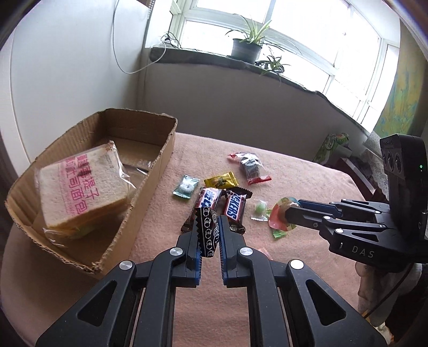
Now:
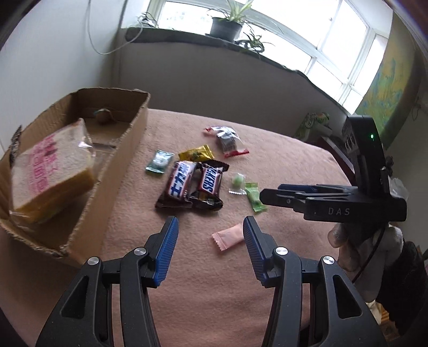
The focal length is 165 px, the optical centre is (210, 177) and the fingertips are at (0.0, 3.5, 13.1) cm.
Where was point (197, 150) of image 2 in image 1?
[222, 177]
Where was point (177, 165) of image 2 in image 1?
[203, 192]
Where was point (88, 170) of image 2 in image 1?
[126, 198]
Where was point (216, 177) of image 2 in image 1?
[240, 204]
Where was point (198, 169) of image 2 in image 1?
[223, 195]
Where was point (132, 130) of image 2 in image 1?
[162, 156]
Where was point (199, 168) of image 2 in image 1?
[223, 195]
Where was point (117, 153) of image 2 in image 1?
[148, 179]
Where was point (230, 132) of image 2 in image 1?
[254, 159]
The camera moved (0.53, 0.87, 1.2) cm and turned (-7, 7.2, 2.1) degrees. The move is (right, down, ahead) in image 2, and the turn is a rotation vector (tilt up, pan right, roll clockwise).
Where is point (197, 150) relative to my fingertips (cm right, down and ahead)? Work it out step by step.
Match in image 1: (222, 177)
Lens distortion: small
Corrected for the turn = (222, 177) rotated by (7, -7.2, -2.1) degrees = (201, 157)
Disparity in y = 157 − 150 = 7 px, too small to triangulate
Estimated depth ≈ 23.6 cm
Right of the camera ≈ -2.0 cm
Down from the camera ≈ -3.8 cm
From the fingertips = (right, down, depth) − fingertips = (-2.0, -3.8, 23.6) − (0.0, 3.5, 13.1) = (-2.0, -7.3, 10.5) cm
Would closing now pinch that exact spot? no
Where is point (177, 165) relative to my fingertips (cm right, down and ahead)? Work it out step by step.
Match in image 1: (203, 192)
Lens distortion: small
Corrected for the turn = (203, 192) rotated by (7, -7.2, -2.1) degrees = (182, 172)
Disparity in y = 172 − 165 = 7 px, too small to triangulate
Estimated depth ≈ 20.3 cm
Right of the camera = (x − centre x) × depth / focal length = (177 − 210) × 20.3 / 165 = -4.1 cm
Down from the camera = (y − centre y) × depth / focal length = (165 − 177) × 20.3 / 165 = -1.5 cm
From the fingertips = (right, down, depth) − fingertips = (-4.1, -1.5, 20.3) − (0.0, 3.5, 13.1) = (-4.1, -5.0, 7.2) cm
Would closing now pinch that exact spot? no
